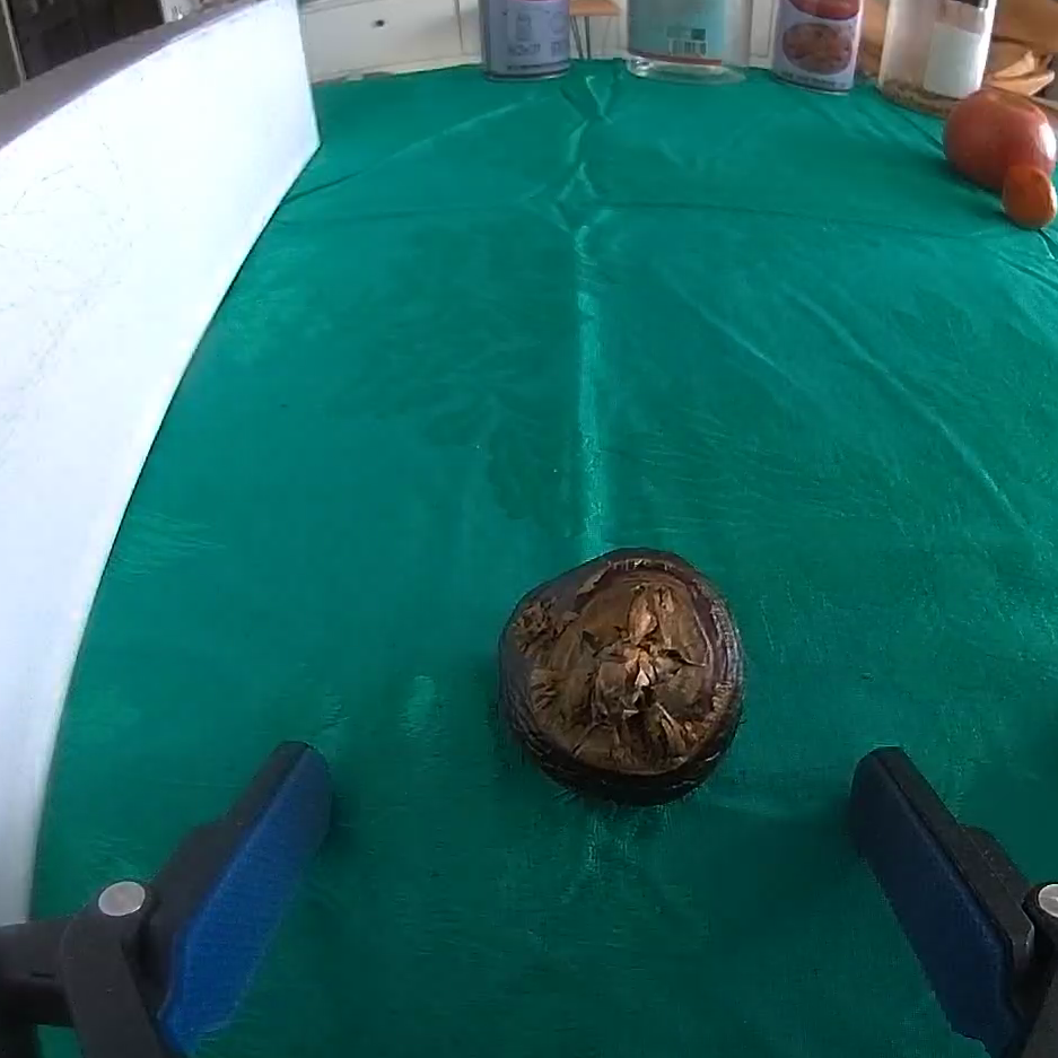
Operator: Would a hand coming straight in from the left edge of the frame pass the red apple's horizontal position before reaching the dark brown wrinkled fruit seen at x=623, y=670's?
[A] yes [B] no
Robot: [B] no
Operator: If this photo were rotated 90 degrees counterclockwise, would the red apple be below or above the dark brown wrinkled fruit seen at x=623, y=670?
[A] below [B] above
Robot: [B] above
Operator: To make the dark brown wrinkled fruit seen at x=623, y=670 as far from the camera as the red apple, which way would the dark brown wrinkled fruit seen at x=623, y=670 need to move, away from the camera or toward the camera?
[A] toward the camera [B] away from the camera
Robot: [B] away from the camera
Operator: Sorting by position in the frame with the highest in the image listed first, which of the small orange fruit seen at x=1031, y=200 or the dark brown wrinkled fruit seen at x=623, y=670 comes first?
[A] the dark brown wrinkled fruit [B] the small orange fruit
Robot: [B] the small orange fruit
